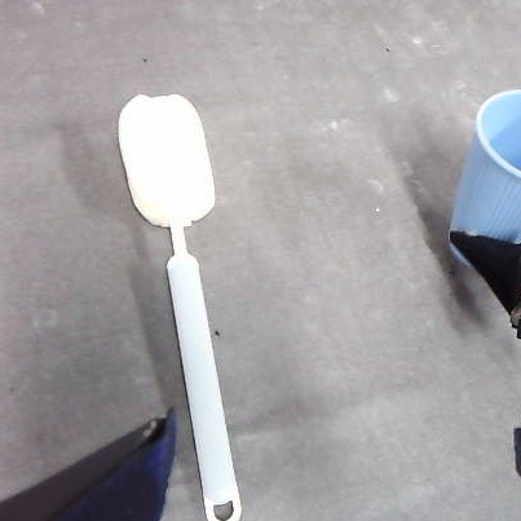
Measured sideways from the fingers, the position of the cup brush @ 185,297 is 10 cm to the left.
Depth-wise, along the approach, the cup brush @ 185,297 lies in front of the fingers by 23 cm.
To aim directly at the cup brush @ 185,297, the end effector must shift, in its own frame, down.
